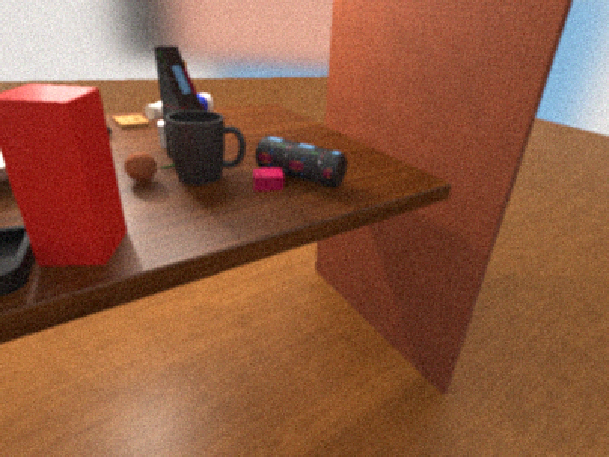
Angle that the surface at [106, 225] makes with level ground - 90°
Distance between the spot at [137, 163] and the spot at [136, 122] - 27.9 centimeters
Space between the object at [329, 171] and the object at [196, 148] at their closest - 2.3 centimeters
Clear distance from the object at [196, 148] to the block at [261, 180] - 2.0 centimeters
